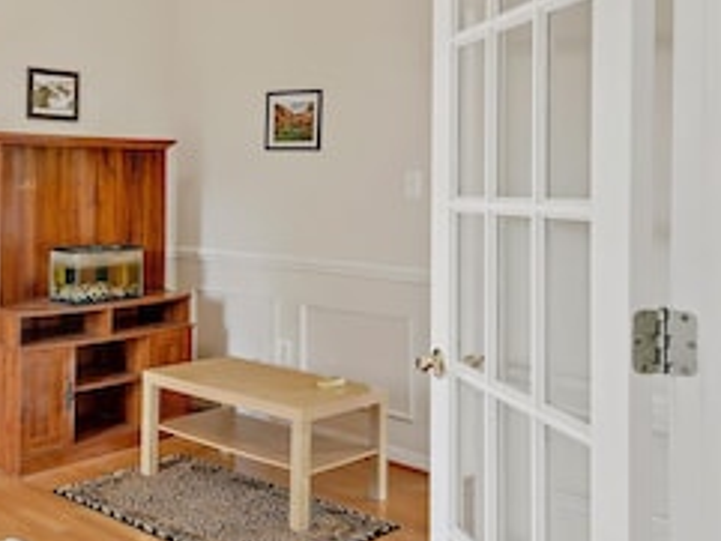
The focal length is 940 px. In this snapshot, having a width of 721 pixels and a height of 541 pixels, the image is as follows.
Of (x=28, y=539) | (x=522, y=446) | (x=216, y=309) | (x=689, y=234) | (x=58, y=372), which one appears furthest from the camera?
(x=216, y=309)

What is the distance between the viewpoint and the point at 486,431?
1792 mm

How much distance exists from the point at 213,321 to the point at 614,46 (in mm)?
3898

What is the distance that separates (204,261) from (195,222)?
0.73ft

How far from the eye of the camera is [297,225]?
4636 mm

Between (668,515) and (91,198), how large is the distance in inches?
142

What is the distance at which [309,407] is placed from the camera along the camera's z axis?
3.43 metres

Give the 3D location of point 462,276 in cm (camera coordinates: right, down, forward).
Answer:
(18, 1, 188)

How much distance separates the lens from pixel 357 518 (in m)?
3.58

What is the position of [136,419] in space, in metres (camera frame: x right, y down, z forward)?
(-1.09, 0.71, 4.46)

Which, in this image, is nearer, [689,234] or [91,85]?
[689,234]

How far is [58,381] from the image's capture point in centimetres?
403

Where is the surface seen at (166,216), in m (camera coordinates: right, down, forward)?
(-1.05, -0.29, 4.92)

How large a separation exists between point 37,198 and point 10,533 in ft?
5.41

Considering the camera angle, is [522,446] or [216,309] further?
[216,309]

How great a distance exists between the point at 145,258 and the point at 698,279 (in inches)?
142

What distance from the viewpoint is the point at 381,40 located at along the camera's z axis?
4280 mm

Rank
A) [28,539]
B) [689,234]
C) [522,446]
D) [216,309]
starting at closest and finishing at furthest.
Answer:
[689,234] → [522,446] → [28,539] → [216,309]

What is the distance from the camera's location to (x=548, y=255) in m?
1.59

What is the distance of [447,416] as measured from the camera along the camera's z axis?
6.38 ft

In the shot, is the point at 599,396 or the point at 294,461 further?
the point at 294,461

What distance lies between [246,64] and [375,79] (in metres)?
0.82

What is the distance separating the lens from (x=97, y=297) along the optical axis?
4.23 metres
